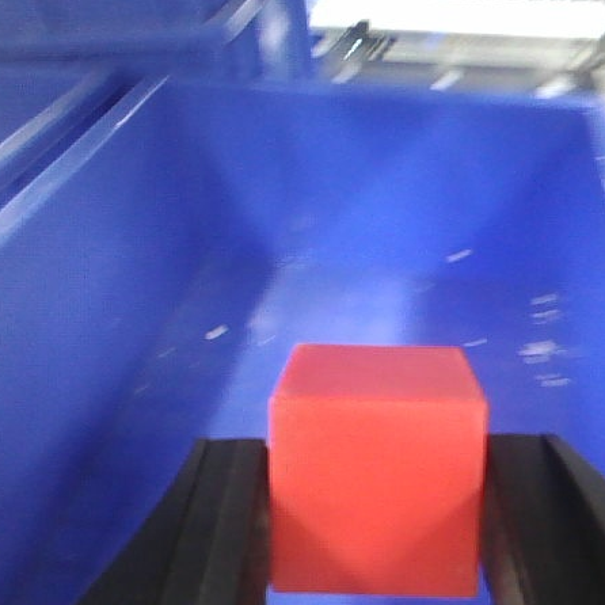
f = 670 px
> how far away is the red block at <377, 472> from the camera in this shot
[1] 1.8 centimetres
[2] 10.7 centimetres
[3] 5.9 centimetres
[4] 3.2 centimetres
2
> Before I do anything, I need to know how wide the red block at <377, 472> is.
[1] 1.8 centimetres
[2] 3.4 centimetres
2
